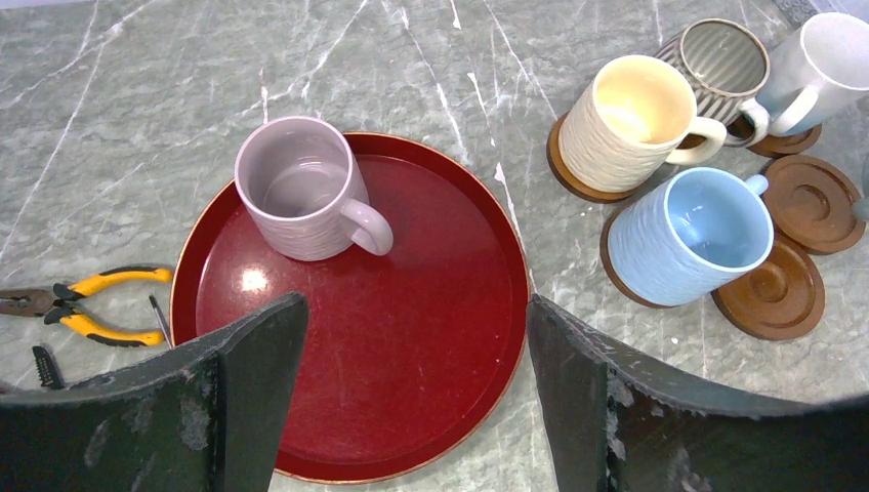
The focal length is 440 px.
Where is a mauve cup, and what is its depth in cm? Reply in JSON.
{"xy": [302, 190], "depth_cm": 42.2}
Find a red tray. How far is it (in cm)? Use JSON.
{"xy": [430, 410], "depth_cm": 37.0}
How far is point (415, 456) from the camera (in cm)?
34.9
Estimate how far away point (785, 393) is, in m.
0.400
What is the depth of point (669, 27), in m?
0.525
